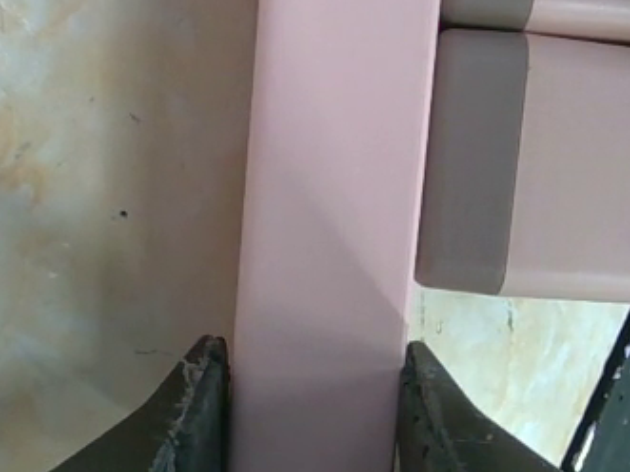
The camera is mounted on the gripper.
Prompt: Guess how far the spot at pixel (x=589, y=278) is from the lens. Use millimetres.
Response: That's 131 mm.

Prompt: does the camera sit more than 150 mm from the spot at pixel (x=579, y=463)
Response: Yes.

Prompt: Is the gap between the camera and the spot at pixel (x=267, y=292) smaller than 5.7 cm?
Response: No.

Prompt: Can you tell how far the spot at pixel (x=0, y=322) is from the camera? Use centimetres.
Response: 13.1 cm from the camera.

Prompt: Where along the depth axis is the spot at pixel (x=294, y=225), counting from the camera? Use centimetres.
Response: I'd say 12.5 cm.

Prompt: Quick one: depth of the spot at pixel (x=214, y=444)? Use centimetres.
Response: Maybe 10.5 cm.

